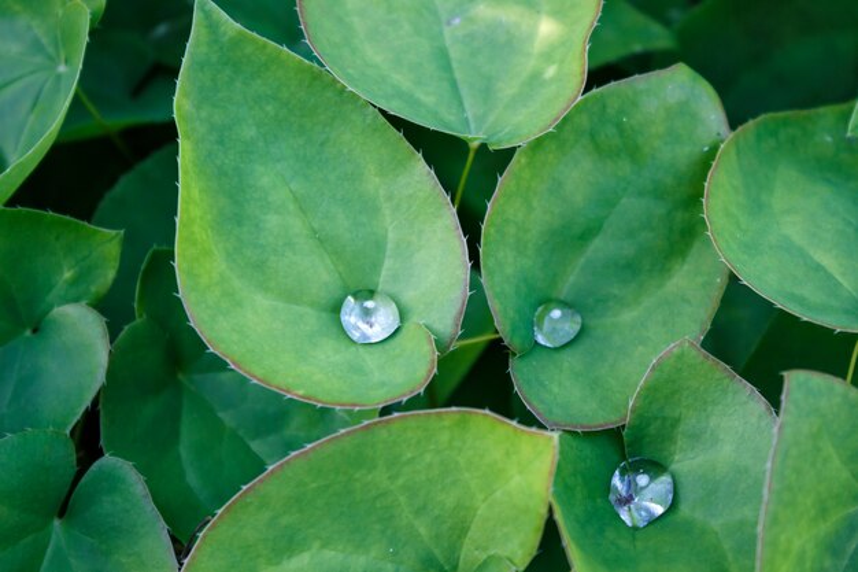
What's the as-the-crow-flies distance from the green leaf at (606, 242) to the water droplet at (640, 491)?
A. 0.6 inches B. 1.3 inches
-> B
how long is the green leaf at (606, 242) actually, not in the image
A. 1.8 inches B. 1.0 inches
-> A
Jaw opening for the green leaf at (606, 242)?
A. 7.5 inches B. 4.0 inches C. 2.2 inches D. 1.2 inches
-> D
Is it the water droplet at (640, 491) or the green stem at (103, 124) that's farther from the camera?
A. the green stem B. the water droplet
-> A
